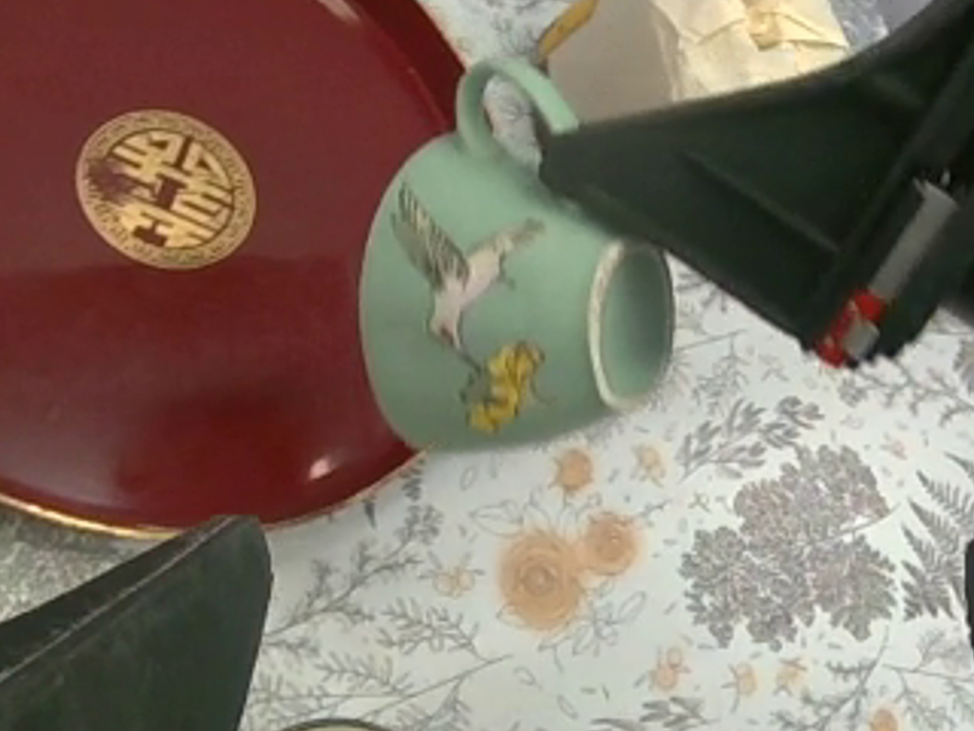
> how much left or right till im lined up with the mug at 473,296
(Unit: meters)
0.039 m left.
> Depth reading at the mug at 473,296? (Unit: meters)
0.311 m.
